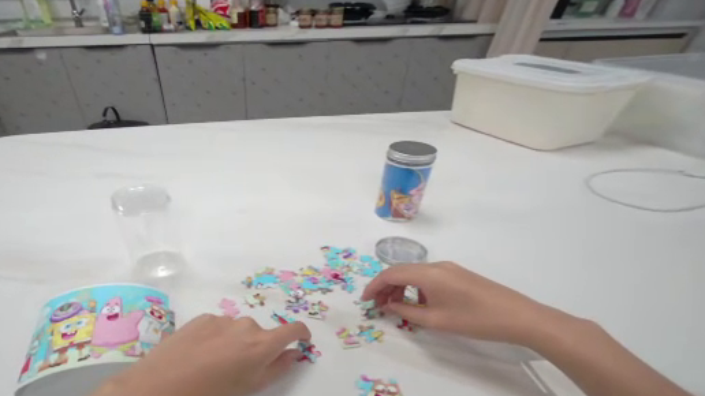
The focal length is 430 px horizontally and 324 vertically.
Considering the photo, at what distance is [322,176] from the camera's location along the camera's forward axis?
61.7 centimetres

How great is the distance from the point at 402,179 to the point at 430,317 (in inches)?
9.31

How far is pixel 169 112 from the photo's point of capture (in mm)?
1969

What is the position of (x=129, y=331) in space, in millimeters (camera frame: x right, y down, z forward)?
(-175, 140, 301)

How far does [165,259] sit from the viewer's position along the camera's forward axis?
43.0 cm

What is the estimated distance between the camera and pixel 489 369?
357 mm

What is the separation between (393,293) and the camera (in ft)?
1.313

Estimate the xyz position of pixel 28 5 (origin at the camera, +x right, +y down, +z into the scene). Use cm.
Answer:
(-162.4, -129.6, 188.0)

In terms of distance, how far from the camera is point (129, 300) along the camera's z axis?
0.331 m

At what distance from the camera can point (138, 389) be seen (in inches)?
9.03

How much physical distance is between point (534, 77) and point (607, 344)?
62.1 cm

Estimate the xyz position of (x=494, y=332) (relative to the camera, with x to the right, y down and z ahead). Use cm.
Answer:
(9.5, 12.6, 32.3)

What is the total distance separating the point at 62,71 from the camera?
1.744m

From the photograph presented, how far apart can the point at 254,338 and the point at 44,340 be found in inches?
6.85

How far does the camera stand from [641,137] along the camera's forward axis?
90.8 cm
